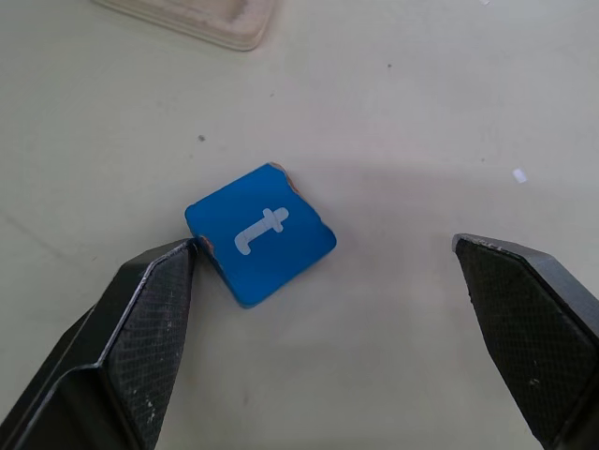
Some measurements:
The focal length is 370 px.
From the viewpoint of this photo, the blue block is 10.0cm away.
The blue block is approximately 3.1cm in width.
